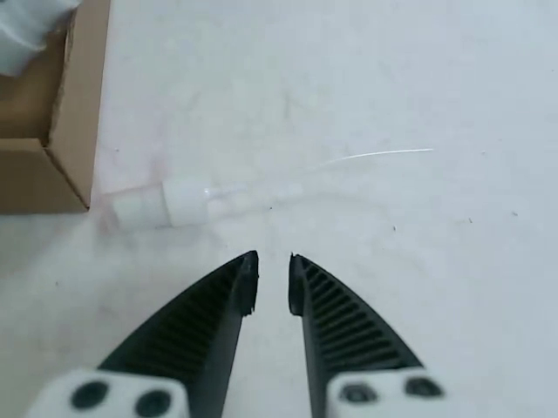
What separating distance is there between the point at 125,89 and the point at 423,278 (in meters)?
0.185

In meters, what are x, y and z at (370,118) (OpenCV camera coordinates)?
(0.050, -0.053, 0.232)

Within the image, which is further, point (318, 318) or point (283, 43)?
point (283, 43)

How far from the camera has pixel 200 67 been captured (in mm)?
227

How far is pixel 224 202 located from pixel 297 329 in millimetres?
71

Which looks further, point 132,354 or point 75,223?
point 75,223

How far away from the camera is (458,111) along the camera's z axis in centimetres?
24.5

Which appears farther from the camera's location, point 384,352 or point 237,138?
point 237,138

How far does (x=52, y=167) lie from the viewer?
0.143 meters

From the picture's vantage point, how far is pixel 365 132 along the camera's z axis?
22.7 centimetres

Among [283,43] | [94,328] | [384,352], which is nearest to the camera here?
[384,352]

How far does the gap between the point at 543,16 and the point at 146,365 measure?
0.367m

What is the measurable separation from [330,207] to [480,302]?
0.290 feet

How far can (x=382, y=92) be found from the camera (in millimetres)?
241

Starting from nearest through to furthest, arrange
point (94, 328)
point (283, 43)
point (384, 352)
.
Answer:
point (384, 352) < point (94, 328) < point (283, 43)

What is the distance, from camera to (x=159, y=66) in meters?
0.223

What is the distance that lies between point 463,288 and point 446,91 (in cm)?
12.6

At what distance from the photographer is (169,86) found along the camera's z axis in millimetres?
218

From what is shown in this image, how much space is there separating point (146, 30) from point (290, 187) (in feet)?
0.428

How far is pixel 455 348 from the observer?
0.186 metres

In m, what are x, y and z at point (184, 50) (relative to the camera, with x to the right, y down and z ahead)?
(-0.060, -0.093, 0.231)

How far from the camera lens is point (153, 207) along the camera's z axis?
180 millimetres

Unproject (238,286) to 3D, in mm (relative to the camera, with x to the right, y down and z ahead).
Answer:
(-15, 24, 121)
